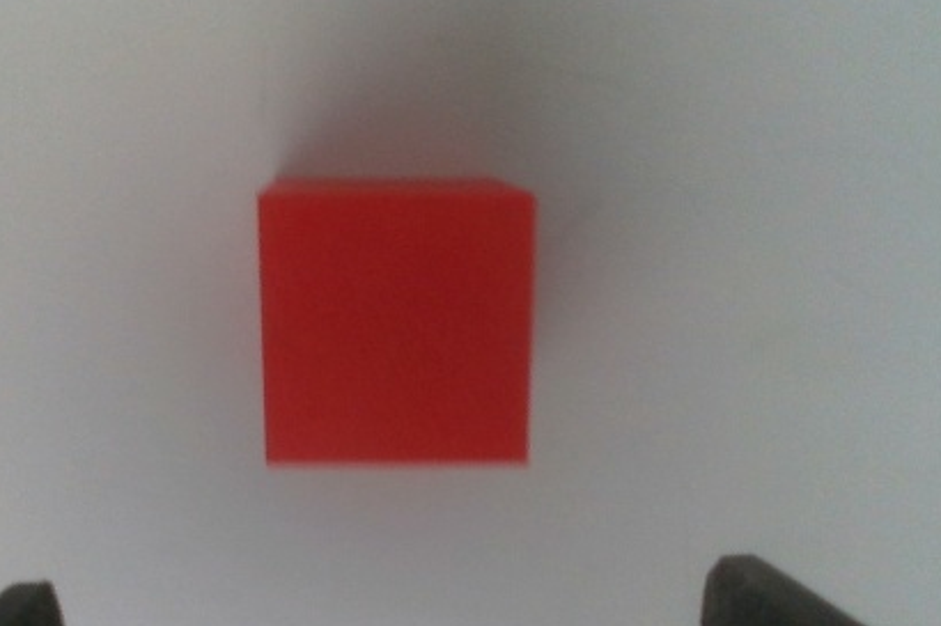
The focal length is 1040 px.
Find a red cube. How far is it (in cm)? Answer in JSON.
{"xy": [398, 326], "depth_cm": 17.6}
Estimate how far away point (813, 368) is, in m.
0.23
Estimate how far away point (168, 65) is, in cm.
21.9
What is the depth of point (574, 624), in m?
0.25
